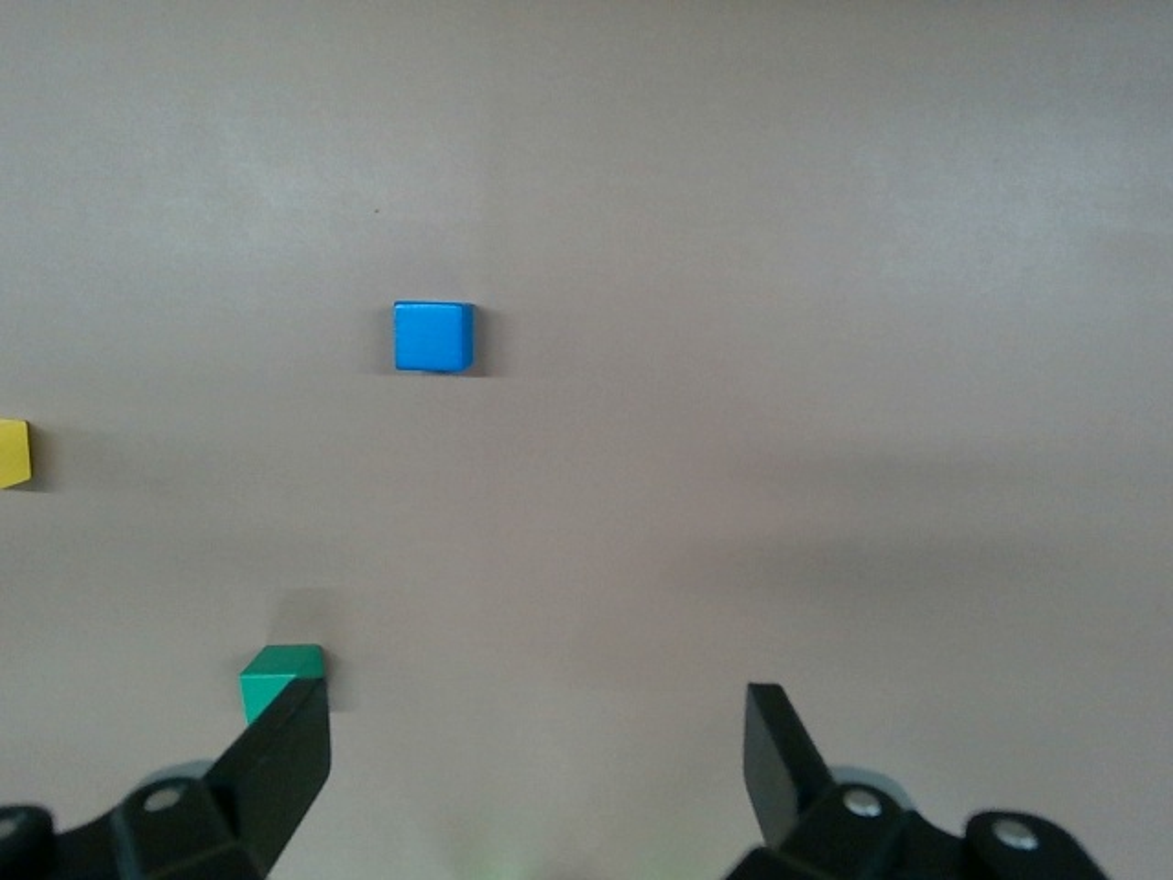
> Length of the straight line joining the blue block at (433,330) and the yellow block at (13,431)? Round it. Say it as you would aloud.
Thirty-six centimetres
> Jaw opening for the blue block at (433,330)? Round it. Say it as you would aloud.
Six centimetres
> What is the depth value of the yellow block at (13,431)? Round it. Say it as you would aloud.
Fifty-six centimetres
